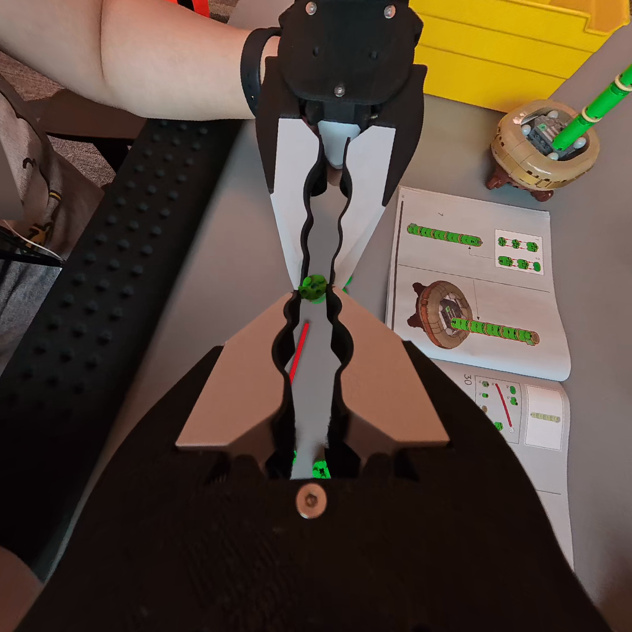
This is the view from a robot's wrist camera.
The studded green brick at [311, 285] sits 15.5 cm from the camera.
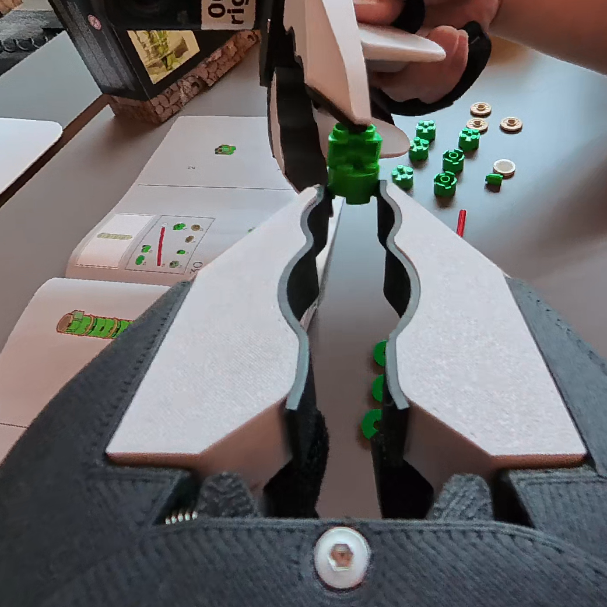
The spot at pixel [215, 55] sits 44.8 cm from the camera.
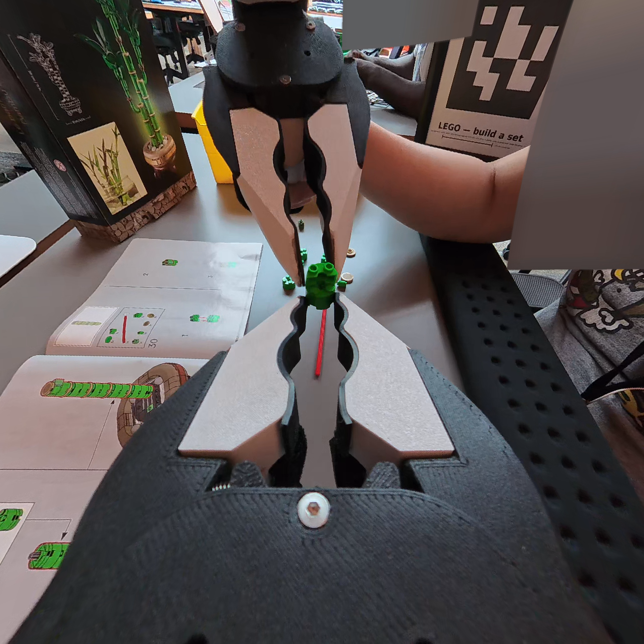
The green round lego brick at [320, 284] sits 13.9 cm from the camera.
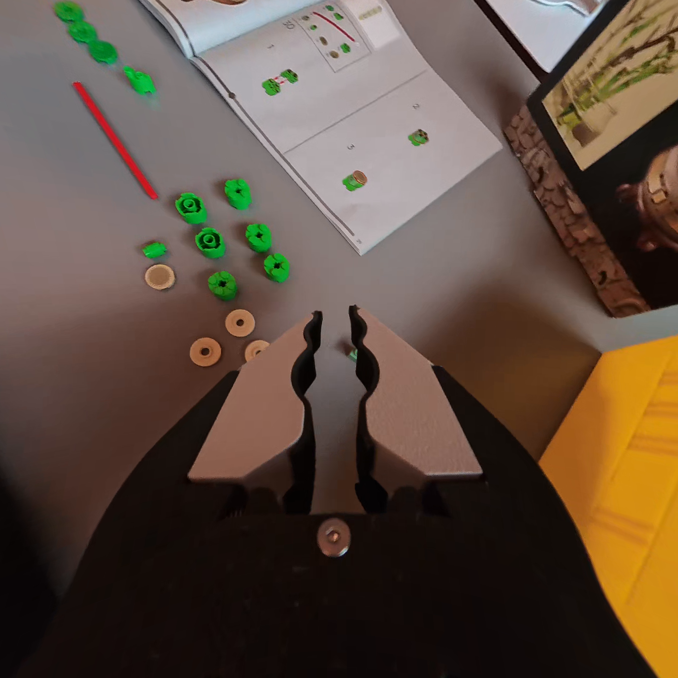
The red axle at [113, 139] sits 18.6 cm from the camera.
